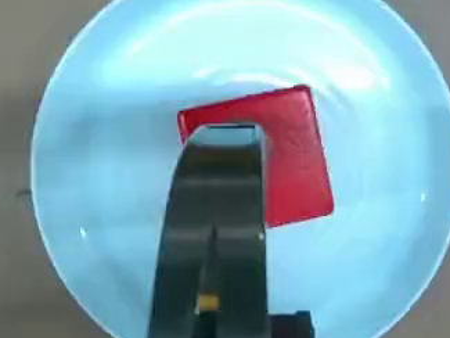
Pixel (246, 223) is 13.1 cm above the table.
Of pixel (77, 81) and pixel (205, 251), pixel (77, 81) is lower.
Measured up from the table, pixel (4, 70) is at 0.0 cm.
